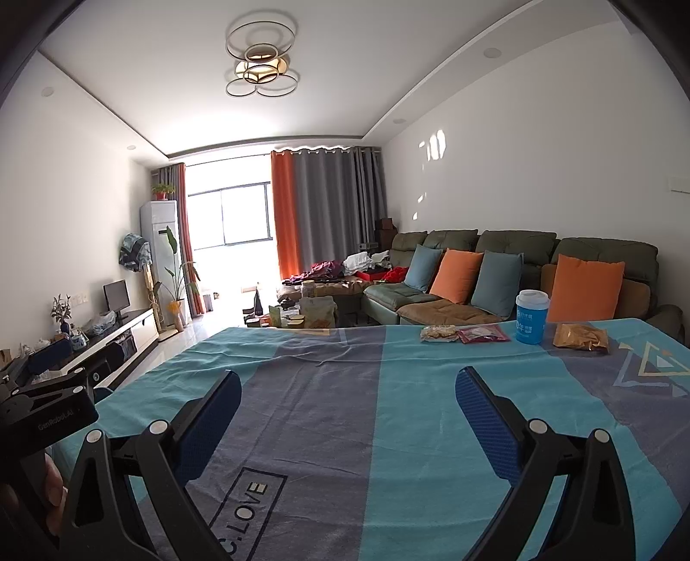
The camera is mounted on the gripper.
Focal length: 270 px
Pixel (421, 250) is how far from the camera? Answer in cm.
Roughly 237.0 cm.

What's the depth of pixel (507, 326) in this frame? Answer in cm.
Roughly 41.3 cm.

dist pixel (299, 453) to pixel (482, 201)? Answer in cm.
Roughly 233.7 cm.

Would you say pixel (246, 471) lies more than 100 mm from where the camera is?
Yes.

